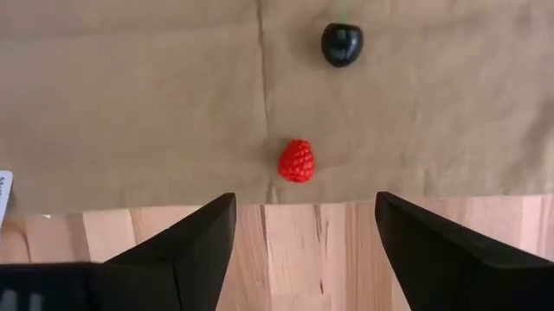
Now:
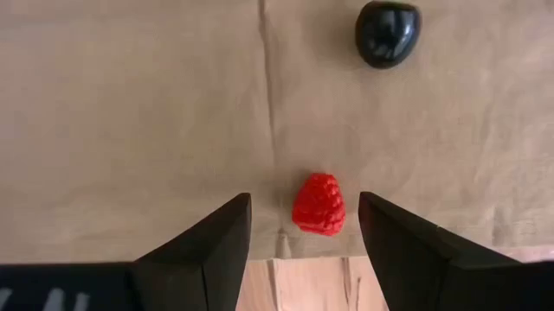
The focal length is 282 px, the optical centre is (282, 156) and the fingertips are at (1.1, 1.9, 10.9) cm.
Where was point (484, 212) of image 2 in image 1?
[417, 172]
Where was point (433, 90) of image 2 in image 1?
[377, 83]
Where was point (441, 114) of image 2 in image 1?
[383, 99]
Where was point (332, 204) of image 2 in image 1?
[306, 161]
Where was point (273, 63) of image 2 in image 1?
[267, 63]
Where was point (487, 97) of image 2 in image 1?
[415, 88]
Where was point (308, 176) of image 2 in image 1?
[290, 142]
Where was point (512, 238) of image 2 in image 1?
[437, 191]
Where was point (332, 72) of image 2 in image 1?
[307, 70]
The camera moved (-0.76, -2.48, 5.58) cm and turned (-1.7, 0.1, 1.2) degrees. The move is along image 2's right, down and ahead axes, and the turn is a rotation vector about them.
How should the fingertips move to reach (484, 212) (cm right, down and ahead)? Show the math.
Match in image 1: (417, 172)
Lens distortion: small
Corrected for the turn = (417, 172) rotated by (1.7, -0.1, -1.2) degrees = (416, 161)
Disparity in x = 416 - 484 = -68 px
Pixels from centre = 416 - 282 = 134 px
Depth = (focal length × move right - pixels from centre × move ahead) / disparity = (282 × (-0.76) - 134 × 5.58) / (-68) = (-214.32 - 747.72) / (-68) = -962.04 / (-68) = 14.1 cm
Right of the camera = (x - centre x) × depth / focal length = (484 - 282) × 14.1 / 282 = 10.1 cm
Down from the camera = (y - centre y) × depth / focal length = (212 - 156) × 14.1 / 282 = 2.8 cm
Offset = (right, down, depth) - fingertips = (10.1, 2.8, 14.1) - (1.1, 1.9, 10.9) = (9.0, 0.9, 3.2) cm
Is that point where the fingertips would close? no
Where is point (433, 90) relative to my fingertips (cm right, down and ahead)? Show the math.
Match in image 1: (377, 83)
Lens distortion: small
Corrected for the turn = (377, 83) rotated by (1.7, -0.1, -1.2) degrees = (376, 72)
Disparity in x = 376 - 433 = -57 px
Pixels from centre = 376 - 282 = 94 px
Depth = (focal length × move right - pixels from centre × move ahead) / disparity = (282 × (-0.76) - 94 × 5.58) / (-57) = (-214.32 - 524.52) / (-57) = -738.84 / (-57) = 13.0 cm
Right of the camera = (x - centre x) × depth / focal length = (433 - 282) × 13.0 / 282 = 7.0 cm
Down from the camera = (y - centre y) × depth / focal length = (90 - 156) × 13.0 / 282 = -3.0 cm
Offset = (right, down, depth) - fingertips = (7.0, -3.0, 13.0) - (1.1, 1.9, 10.9) = (5.9, -4.9, 2.1) cm
Is that point where the fingertips would close? no
